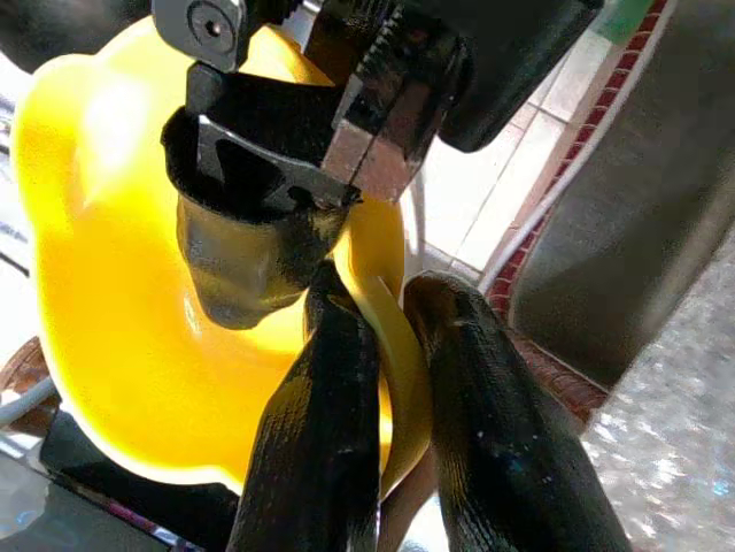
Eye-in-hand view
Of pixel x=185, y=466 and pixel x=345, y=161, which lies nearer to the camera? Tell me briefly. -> Closer: pixel x=345, y=161
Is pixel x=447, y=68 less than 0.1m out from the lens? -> yes
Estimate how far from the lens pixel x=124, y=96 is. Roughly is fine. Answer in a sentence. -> It's 0.14m away.
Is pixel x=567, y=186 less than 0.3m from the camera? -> no
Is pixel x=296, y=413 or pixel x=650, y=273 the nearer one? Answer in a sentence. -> That's pixel x=296, y=413.
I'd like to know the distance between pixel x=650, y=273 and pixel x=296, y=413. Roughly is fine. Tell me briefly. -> Close to 0.46m.
